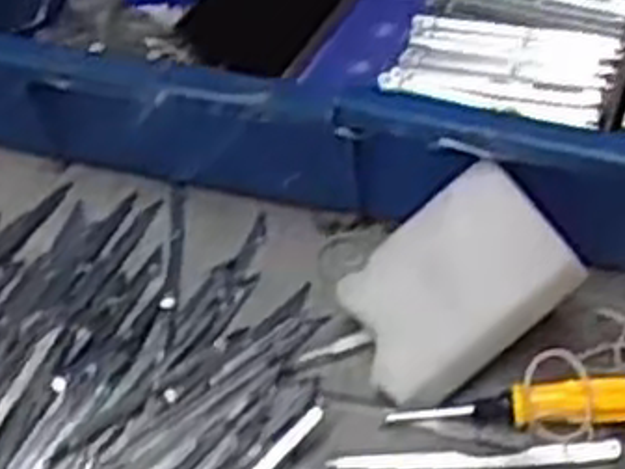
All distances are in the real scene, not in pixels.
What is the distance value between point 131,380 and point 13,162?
16.5cm

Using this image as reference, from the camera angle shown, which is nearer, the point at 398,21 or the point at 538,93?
the point at 538,93

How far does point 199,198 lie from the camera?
596 millimetres

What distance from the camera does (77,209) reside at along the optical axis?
0.60 m

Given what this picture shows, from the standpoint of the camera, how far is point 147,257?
56.6 centimetres

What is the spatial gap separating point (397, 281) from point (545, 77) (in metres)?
0.12

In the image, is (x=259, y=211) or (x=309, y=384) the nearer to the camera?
(x=309, y=384)

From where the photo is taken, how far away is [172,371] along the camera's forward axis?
0.50m

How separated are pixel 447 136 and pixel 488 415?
0.10 metres

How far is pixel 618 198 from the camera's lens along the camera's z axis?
19.18 inches

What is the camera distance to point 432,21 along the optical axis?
1.851 feet

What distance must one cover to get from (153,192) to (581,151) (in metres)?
0.21

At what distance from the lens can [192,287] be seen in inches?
21.66

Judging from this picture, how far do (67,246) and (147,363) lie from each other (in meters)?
0.09

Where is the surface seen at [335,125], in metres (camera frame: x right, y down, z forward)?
(0.009, -0.042, 0.512)

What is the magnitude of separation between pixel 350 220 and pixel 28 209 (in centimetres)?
14.7

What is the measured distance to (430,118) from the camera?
49.2 centimetres

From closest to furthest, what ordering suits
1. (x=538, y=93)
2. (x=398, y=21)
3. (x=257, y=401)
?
(x=257, y=401)
(x=538, y=93)
(x=398, y=21)

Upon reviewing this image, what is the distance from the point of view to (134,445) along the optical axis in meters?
0.48

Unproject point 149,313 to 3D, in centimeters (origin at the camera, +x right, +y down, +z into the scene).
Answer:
(-6.5, 3.1, 54.3)

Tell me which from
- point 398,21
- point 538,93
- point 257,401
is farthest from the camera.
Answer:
point 398,21

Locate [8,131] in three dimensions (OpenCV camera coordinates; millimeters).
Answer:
(-134, -46, 602)
